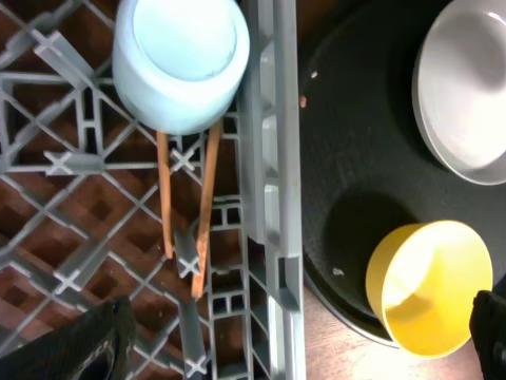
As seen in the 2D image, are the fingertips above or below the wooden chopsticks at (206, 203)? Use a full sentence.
In the 2D image, the fingertips are below the wooden chopsticks at (206, 203).
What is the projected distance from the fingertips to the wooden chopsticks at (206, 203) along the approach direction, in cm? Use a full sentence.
Along the gripper's pointing direction, the wooden chopsticks at (206, 203) lies ahead of the fingertips by 14.3 cm.
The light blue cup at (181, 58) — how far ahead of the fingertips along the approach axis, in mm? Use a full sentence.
Along the tool axis, the light blue cup at (181, 58) sits beyond the tool tip by 91 mm.
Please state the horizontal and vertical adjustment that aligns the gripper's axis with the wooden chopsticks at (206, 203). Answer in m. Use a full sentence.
The alignment correction needed for the wooden chopsticks at (206, 203) in the gripper frame is 0.070 m left and 0.042 m down.
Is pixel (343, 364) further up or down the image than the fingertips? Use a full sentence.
Pixel (343, 364) is further down in the image.
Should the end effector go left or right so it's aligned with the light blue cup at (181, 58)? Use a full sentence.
From the hand's current position, the light blue cup at (181, 58) is to the left.
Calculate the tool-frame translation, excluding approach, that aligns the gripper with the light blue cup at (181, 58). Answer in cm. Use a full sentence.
The sideways and vertical offset from the gripper's axis to the light blue cup at (181, 58) is 5.4 cm left and 5.8 cm up.
